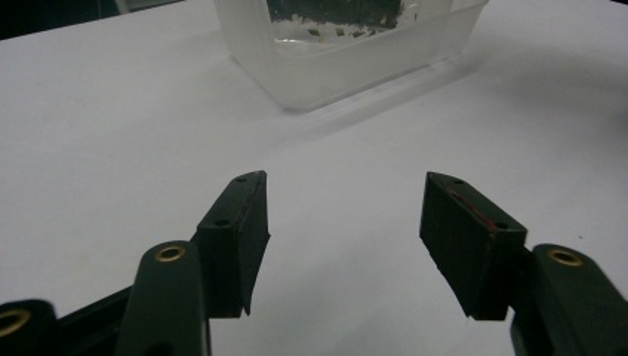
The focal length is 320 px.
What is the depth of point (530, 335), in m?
0.063
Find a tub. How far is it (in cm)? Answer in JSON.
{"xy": [348, 51], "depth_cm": 23.3}
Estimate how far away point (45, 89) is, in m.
0.271
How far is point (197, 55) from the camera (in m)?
0.313
